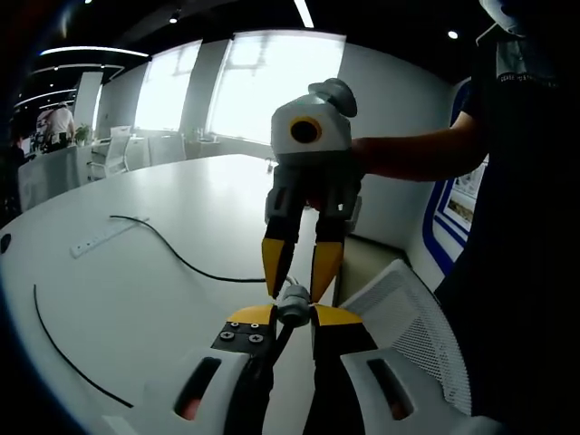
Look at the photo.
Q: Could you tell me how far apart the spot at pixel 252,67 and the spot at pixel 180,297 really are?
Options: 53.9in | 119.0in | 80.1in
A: 119.0in
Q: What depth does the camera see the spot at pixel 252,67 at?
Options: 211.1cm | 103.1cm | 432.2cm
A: 211.1cm
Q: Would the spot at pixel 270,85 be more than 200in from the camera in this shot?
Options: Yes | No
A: No
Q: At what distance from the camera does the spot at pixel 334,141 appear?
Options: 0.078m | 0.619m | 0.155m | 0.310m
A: 0.155m
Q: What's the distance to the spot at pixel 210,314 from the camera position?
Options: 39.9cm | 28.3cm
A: 28.3cm
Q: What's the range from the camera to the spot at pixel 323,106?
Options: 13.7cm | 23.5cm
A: 13.7cm
